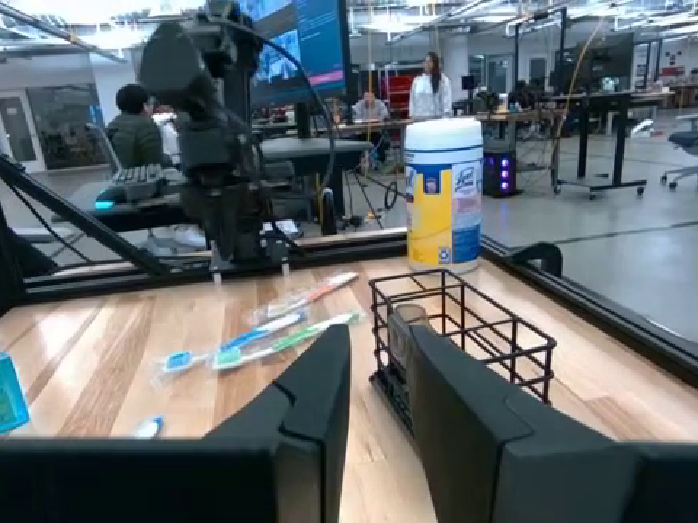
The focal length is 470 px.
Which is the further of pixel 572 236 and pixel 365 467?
pixel 572 236

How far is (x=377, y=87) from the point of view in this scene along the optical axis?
16.901 ft

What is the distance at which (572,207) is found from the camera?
4435 mm

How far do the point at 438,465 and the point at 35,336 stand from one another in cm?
65.2

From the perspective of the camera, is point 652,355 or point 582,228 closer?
point 652,355

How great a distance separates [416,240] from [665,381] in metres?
0.359

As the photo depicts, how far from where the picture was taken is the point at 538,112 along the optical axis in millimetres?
4839

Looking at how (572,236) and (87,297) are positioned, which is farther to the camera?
(572,236)

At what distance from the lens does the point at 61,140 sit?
4642mm

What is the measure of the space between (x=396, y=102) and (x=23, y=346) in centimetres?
505.5

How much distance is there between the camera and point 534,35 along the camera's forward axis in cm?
513.7

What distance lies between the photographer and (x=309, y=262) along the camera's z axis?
30.31 inches

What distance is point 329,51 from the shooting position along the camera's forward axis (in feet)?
3.385

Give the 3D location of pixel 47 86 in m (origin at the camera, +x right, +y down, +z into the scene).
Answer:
(-2.947, -1.711, 4.499)

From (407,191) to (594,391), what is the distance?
1.226 feet

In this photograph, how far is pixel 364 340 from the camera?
52.2cm

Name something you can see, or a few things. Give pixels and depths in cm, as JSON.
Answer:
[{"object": "table", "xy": [64, 363], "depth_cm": 51.3}]

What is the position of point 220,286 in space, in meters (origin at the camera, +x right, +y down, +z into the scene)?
(-0.195, 0.039, 0.712)
